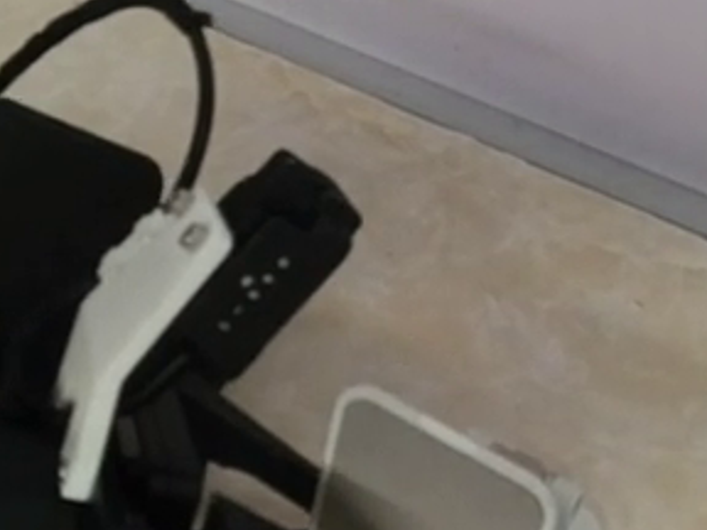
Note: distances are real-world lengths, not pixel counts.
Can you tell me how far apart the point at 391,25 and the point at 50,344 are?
0.811 feet

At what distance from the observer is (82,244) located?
0.38 m

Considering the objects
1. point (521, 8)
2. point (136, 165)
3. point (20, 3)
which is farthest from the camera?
point (20, 3)

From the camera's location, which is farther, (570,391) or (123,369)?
(570,391)

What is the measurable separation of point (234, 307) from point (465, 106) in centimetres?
27.8

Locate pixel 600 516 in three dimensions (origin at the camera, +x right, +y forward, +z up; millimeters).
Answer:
(82, 417, -86)

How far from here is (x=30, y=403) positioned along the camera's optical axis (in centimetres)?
36.9

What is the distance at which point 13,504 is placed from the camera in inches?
11.51

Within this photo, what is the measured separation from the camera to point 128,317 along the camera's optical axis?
0.30 meters

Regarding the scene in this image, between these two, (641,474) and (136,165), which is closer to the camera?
(136,165)

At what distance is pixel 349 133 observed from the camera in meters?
0.53

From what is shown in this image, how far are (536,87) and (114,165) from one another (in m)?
0.23

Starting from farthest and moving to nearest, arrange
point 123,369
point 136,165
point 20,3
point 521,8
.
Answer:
point 20,3
point 521,8
point 136,165
point 123,369

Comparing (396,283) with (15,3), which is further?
(15,3)

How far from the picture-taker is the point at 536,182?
50.4 centimetres

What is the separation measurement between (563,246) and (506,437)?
0.09 metres

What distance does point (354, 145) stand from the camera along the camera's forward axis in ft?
1.71

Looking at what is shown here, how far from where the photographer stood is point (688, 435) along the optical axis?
432 millimetres

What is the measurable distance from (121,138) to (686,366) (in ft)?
0.83

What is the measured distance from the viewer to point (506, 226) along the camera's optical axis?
0.49 m

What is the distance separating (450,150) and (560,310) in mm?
90

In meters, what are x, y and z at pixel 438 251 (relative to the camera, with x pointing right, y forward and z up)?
(0.033, 0.487, 0.005)

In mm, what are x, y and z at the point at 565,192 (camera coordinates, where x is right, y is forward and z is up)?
(86, 501, 29)
